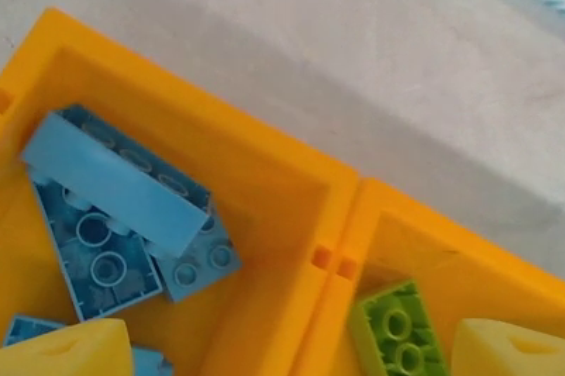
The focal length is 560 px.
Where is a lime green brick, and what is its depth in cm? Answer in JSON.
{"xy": [395, 338], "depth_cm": 24.3}
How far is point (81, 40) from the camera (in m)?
0.175
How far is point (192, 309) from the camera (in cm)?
23.8
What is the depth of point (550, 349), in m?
0.076
